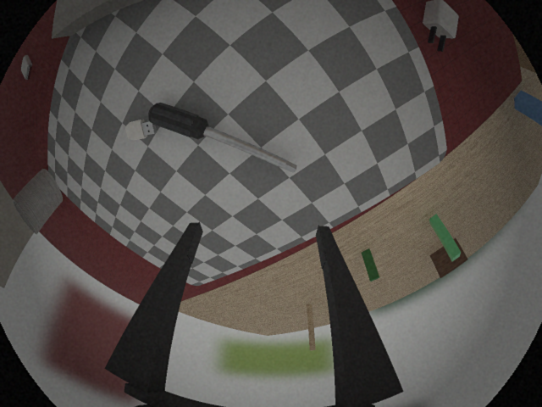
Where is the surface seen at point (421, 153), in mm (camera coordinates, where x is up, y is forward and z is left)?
(51, 139, -154)

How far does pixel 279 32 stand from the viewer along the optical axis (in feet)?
0.284

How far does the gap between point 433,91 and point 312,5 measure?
4.92 inches

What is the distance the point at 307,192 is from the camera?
17.6 cm

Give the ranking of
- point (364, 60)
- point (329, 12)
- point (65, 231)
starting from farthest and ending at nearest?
point (65, 231), point (364, 60), point (329, 12)

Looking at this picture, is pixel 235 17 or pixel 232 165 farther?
pixel 232 165

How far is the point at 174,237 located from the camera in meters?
0.229

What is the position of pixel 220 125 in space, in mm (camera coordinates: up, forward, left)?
(62, 133, 40)

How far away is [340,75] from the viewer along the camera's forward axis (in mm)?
105

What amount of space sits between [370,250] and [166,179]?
1851 millimetres

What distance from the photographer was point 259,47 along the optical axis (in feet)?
0.309

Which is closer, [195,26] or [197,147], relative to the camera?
[195,26]

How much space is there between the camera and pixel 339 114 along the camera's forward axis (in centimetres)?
12.5

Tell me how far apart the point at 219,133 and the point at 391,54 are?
15.1 cm

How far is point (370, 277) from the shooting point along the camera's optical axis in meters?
1.399

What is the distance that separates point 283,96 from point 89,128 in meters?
0.209

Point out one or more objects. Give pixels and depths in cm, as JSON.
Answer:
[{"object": "screwdriver", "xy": [201, 129], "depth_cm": 11.9}, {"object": "USB stick", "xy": [140, 129], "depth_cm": 12.3}]

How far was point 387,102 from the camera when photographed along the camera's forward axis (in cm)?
11.3
